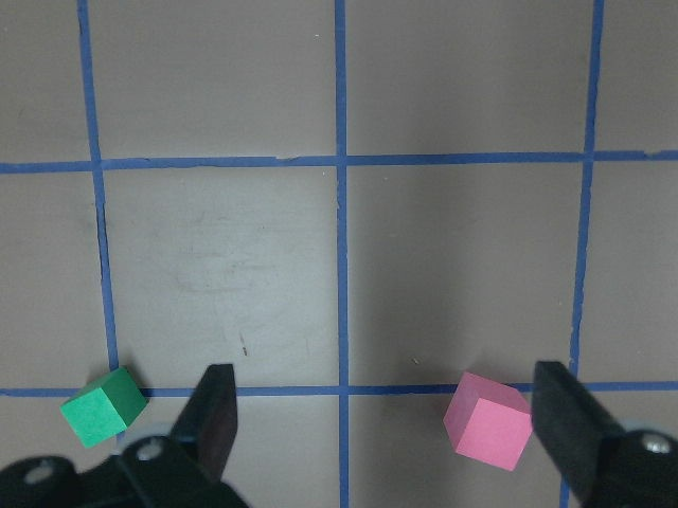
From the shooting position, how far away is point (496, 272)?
1.621ft

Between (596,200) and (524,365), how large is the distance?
180 millimetres

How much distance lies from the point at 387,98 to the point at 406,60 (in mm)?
38

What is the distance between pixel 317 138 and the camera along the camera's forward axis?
47.2 centimetres

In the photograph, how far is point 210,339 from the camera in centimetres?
50.6

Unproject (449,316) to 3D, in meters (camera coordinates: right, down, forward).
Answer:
(0.103, 0.065, 0.502)

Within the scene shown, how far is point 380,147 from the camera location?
47.4 cm

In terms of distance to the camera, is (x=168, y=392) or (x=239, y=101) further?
(x=168, y=392)

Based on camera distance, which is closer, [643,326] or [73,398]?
[73,398]

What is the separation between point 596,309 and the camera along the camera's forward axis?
50.1 centimetres

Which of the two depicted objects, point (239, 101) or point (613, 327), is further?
point (613, 327)

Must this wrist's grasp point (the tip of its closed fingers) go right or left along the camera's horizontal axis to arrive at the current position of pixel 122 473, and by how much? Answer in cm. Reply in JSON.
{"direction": "left", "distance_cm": 5.4}

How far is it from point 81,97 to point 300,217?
0.769 ft

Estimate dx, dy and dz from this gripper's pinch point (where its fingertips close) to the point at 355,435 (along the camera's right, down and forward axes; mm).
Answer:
(-3, 155, 364)

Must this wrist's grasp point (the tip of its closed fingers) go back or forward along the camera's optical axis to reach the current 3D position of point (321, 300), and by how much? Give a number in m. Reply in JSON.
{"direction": "forward", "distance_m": 0.339}

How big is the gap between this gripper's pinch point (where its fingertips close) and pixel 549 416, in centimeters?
5.1

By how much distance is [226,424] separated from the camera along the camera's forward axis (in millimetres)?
133

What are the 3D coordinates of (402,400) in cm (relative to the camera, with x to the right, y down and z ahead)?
(5.7, 15.5, 51.6)

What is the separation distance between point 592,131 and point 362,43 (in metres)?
0.23

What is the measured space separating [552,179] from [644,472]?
43.0 cm

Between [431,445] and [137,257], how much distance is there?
1.180 feet

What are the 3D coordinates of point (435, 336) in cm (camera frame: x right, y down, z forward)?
(9.0, 8.5, 50.5)

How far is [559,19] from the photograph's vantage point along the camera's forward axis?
45.5cm

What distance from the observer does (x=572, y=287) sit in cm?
49.7

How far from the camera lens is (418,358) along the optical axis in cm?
50.9
